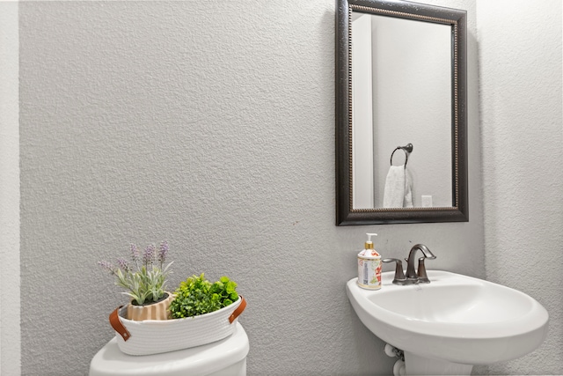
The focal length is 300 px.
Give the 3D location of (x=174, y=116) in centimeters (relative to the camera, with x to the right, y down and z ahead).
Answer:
(-35, -24, 101)

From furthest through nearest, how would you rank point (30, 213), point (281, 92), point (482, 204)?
point (482, 204) → point (281, 92) → point (30, 213)

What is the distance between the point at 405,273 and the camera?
1175 millimetres

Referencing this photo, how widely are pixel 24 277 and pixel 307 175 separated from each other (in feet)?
3.04

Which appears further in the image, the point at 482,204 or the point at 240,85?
the point at 482,204

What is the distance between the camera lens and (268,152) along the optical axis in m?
1.09

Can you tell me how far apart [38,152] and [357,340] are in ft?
4.06

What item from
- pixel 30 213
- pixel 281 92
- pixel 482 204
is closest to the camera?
pixel 30 213

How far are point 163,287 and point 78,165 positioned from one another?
17.9 inches

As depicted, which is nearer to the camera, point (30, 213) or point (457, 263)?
point (30, 213)

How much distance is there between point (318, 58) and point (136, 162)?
29.3 inches

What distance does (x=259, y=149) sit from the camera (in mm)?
1079

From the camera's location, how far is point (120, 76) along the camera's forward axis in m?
0.97

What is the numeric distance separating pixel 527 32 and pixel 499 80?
181 mm

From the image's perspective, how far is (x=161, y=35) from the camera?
1006mm

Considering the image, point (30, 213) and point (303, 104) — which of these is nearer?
point (30, 213)

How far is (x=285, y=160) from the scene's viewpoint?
1.10m

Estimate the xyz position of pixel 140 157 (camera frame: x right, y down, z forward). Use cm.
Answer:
(-45, -10, 98)

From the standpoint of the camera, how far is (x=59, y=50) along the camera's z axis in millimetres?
929

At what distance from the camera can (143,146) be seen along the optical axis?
3.22 ft

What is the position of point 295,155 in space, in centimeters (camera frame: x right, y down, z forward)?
(5, -12, 111)

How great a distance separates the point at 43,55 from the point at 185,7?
0.46 meters

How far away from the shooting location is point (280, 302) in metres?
1.08
